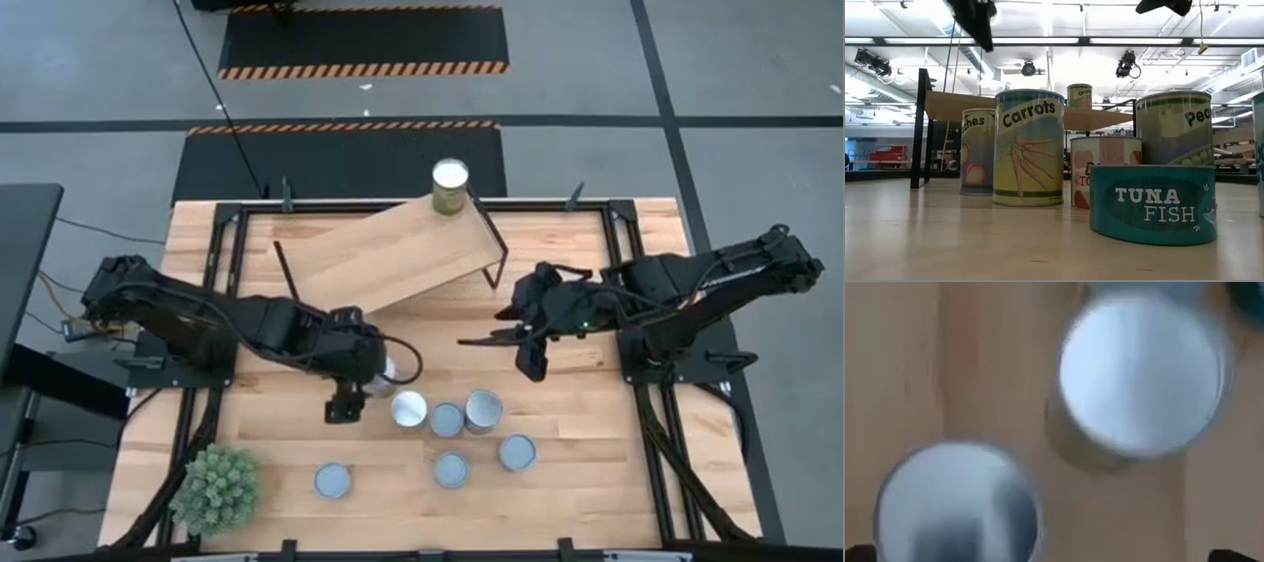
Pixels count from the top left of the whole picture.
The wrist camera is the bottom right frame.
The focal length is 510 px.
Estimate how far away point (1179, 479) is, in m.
0.293
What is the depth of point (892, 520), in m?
0.201
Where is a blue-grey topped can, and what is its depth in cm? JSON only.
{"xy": [957, 526], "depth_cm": 20.0}
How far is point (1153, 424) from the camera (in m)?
0.201
